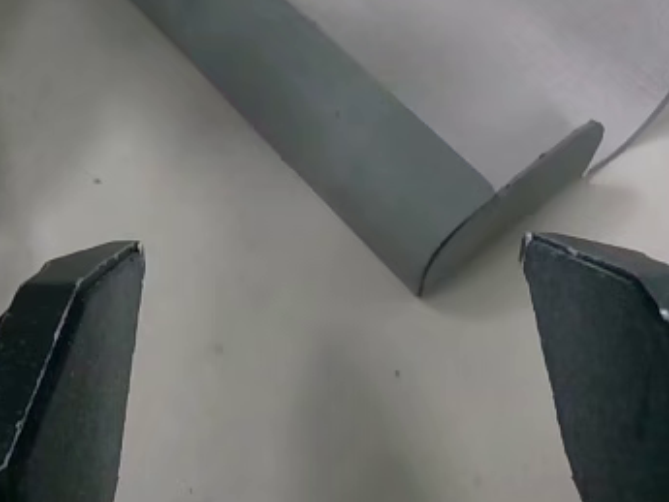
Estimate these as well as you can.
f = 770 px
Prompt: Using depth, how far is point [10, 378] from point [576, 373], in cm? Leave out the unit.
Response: 6.0

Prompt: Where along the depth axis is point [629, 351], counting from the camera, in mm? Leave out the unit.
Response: 76

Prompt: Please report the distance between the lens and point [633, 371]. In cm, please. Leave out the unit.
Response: 7.5

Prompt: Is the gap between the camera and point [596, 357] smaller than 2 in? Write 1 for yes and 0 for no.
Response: 0

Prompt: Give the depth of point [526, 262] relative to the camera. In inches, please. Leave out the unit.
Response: 4.5

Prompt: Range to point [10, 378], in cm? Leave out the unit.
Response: 6.1

